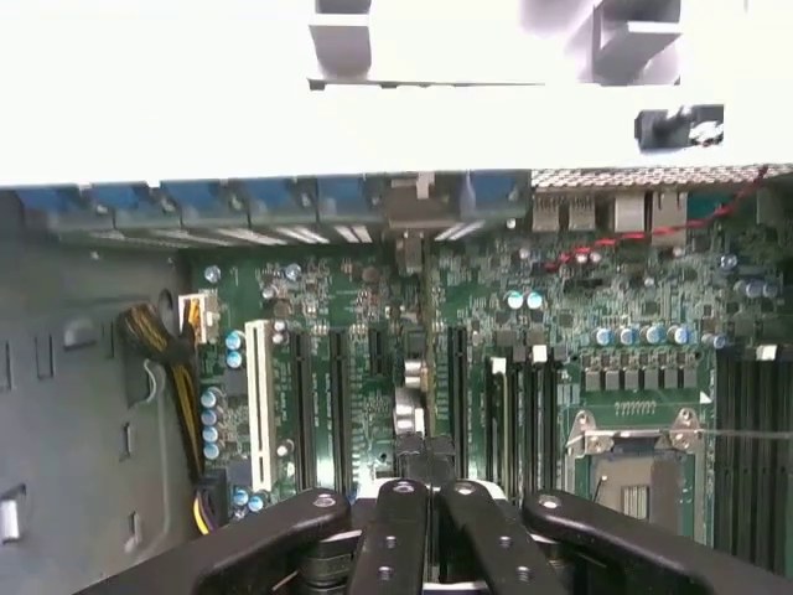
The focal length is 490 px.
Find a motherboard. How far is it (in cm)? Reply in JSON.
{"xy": [560, 340], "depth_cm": 25.6}
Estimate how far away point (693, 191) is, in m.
0.232
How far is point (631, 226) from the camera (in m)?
0.226
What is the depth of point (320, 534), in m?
0.095
